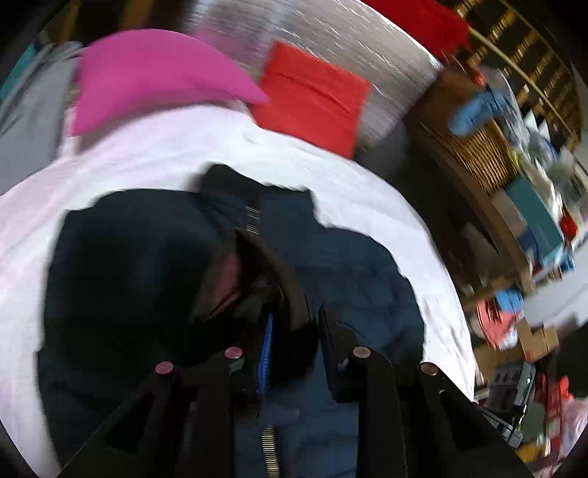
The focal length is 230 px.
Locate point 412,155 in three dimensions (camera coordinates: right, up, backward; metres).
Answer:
(0.620, 0.507, -0.982)

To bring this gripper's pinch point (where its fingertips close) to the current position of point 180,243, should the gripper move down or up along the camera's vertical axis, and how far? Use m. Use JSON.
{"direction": "up", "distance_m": 0.046}

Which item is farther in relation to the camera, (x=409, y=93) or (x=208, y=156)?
(x=409, y=93)

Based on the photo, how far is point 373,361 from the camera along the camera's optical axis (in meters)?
0.065

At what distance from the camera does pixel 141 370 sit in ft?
0.483

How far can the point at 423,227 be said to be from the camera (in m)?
0.669

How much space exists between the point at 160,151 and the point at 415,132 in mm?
951

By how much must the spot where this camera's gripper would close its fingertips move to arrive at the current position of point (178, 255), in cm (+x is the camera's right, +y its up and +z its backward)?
(-12.6, 3.2, -9.4)

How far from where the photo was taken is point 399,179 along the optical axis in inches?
44.74

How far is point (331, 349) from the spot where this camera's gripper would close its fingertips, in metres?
0.057

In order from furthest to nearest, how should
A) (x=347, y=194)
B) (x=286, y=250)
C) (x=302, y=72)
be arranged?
(x=302, y=72) → (x=347, y=194) → (x=286, y=250)

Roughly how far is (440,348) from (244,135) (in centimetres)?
63.4

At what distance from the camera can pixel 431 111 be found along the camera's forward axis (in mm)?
619

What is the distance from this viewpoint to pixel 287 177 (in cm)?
45.0

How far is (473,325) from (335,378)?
1.468 meters

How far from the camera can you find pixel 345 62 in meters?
0.628

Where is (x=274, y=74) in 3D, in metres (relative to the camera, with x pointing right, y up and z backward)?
(-0.064, 0.598, -0.581)

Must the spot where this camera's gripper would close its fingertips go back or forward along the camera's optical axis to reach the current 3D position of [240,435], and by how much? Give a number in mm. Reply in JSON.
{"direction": "forward", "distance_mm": 24}

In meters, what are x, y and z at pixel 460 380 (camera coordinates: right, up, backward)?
(0.374, -0.287, -0.342)

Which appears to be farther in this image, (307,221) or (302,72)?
(302,72)

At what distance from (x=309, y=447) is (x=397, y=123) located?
1146mm

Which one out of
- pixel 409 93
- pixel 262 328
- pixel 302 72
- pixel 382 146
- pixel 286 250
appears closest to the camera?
pixel 262 328

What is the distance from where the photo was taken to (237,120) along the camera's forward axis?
0.439 m

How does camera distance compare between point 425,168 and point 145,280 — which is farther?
point 425,168

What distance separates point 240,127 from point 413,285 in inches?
20.62

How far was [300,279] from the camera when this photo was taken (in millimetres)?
272

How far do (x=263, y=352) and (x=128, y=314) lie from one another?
0.576ft
